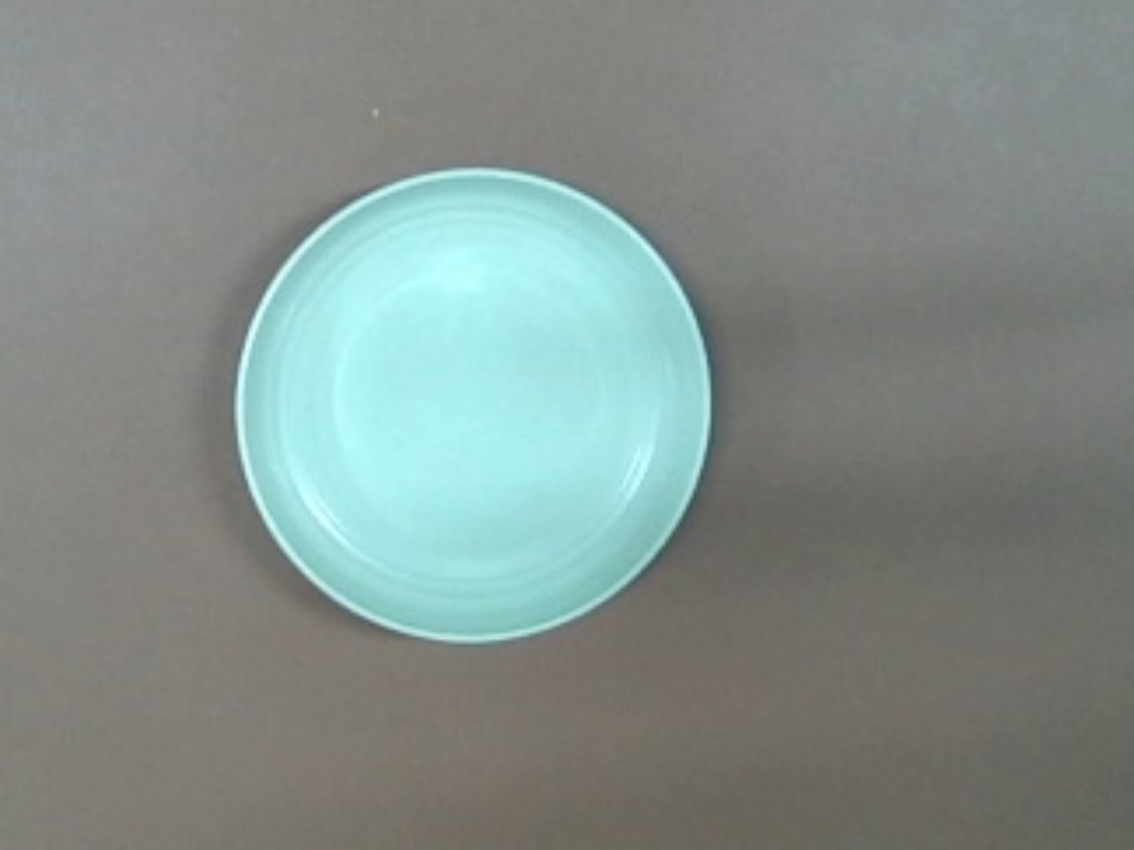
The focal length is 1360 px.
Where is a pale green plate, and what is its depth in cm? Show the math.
Position in the image: (474, 383)
Opposite edges: (307, 572), (641, 238)
Span in pixels = sqrt((641 - 307)^2 + (572 - 238)^2) = 472 px
True span: about 18.3 cm
Distance = focal length * true span / span in pixels = 1360 * 18.3 / 472 = 52.7 cm
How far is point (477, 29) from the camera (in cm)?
51.6
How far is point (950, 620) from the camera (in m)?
0.550
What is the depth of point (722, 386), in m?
0.536
